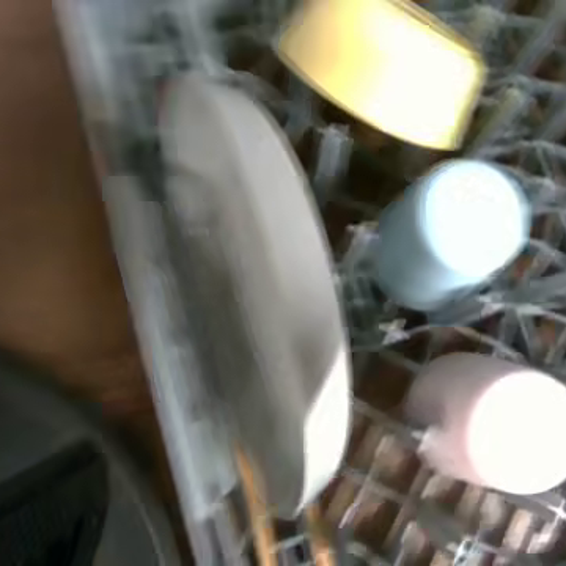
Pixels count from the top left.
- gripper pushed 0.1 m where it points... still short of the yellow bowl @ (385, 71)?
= Yes
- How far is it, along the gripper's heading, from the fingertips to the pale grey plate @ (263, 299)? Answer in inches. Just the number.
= 2.7
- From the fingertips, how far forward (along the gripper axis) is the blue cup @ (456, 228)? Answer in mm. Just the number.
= 162
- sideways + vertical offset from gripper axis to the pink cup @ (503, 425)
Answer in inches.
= right 2.8, then down 3.4
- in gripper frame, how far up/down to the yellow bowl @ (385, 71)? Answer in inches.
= up 2.4
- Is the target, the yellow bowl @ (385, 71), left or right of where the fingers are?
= right
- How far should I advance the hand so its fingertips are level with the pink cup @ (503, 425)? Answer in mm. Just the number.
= 114
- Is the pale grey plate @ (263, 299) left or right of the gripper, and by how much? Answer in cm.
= left 2.7
